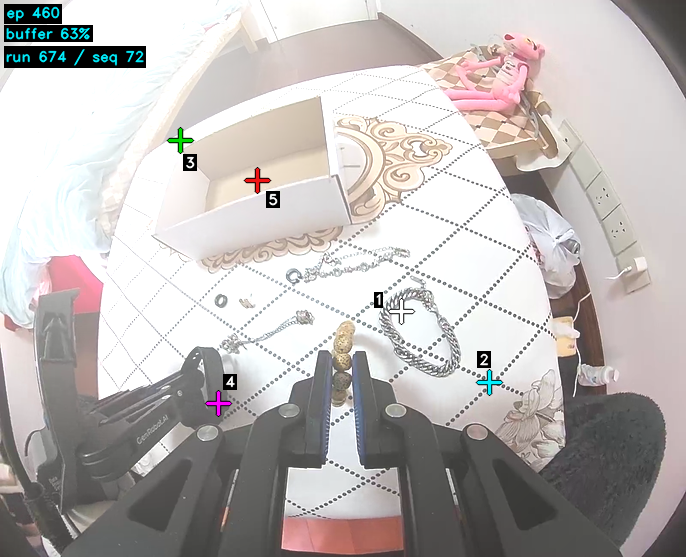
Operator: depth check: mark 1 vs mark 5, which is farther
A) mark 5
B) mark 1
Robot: A
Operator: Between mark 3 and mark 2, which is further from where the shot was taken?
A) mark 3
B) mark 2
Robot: A
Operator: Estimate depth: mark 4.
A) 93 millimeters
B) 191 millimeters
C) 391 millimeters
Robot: B
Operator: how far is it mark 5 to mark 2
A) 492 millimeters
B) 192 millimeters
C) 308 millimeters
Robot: C
